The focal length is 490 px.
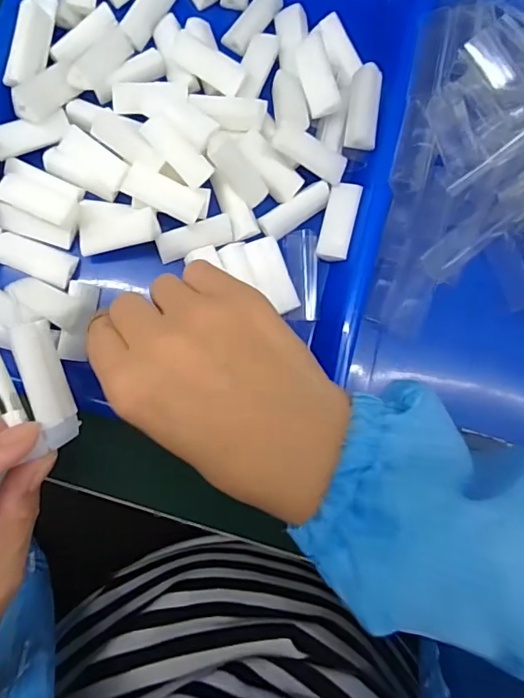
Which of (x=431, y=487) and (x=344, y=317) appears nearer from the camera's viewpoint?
(x=431, y=487)

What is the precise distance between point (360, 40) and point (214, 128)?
11.3cm

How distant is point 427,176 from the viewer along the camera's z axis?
11.58 inches

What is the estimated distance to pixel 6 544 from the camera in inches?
8.13

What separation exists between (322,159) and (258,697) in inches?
12.21

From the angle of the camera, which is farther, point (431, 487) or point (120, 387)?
point (120, 387)

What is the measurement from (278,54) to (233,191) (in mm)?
99

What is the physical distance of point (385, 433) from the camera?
195 millimetres

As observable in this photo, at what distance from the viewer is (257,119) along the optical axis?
0.916ft

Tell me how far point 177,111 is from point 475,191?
179mm

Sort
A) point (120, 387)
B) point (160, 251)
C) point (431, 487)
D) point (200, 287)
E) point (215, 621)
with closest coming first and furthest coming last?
point (431, 487), point (120, 387), point (200, 287), point (160, 251), point (215, 621)

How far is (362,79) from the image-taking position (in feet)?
0.93

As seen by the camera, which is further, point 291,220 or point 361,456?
point 291,220

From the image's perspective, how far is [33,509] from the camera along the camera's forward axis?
0.21 metres

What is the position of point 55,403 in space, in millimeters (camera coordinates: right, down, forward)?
(-91, 23, 210)

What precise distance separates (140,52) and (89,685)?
1.367 ft

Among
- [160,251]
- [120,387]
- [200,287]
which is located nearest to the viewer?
[120,387]

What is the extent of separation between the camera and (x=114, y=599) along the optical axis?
39.9 centimetres

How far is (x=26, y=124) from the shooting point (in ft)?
0.86

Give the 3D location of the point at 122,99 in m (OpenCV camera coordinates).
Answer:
(-0.083, -0.149, 0.272)

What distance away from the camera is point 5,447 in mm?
186

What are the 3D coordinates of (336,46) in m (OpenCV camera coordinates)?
(0.046, -0.190, 0.296)

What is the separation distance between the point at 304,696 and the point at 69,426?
21.4 cm
